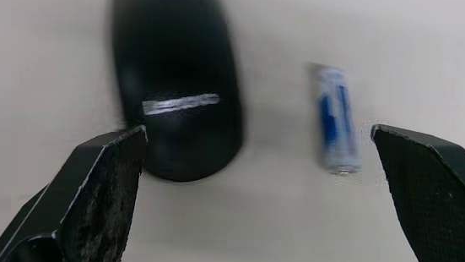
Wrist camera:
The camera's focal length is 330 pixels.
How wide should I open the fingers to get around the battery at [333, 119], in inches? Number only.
0.6
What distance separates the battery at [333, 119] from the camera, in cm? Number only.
15.6
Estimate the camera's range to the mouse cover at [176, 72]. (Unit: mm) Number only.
135
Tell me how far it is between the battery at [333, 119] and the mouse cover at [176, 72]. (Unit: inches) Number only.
3.0
